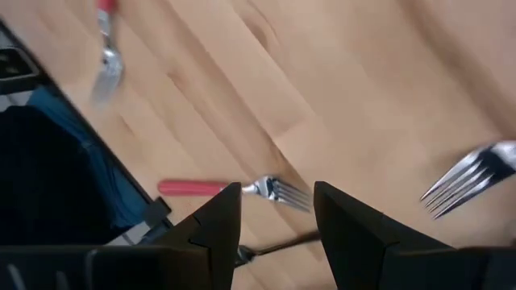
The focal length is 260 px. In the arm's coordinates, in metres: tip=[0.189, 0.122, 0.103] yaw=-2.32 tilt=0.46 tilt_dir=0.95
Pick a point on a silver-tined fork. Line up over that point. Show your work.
Silver-tined fork: at (486, 166)
Where the gripper would land: (333, 118)
Offset right in the picture ≈ 0.100 m
Offset up in the picture ≈ -0.018 m
Picture right, in the arm's axes = (cos(yaw), sin(yaw)) = (cos(-2.32), sin(-2.32)) = (-0.681, -0.732)
Picture up, in the arm's axes = (-sin(yaw), cos(yaw)) = (0.732, -0.681)
Move = offset right · picture right + offset up · picture up = 0.100 · (-0.681, -0.732) + (-0.018) · (0.732, -0.681) = (-0.081, -0.061) m
Goal = tip + move = (0.189, 0.122) + (-0.081, -0.061) = (0.108, 0.061) m
Distance to move = √((-0.081)² + (-0.061)²) = 0.101 m
Lined up before moving (within 0.02 m)? 0.101 ≥ 0.02, so no
